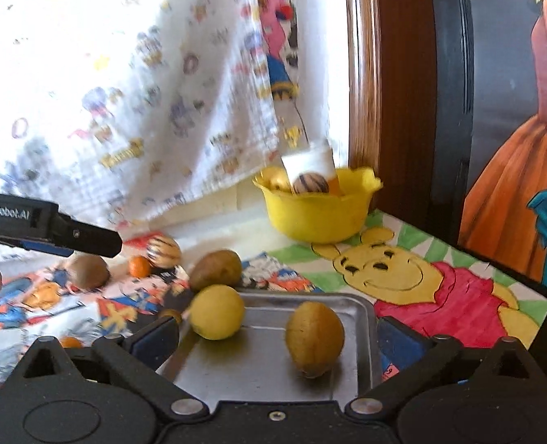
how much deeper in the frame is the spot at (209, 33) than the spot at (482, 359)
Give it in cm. 37.8
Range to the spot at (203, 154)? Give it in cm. 49.9
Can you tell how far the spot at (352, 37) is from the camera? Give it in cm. 50.7
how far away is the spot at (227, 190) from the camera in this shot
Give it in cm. 56.8
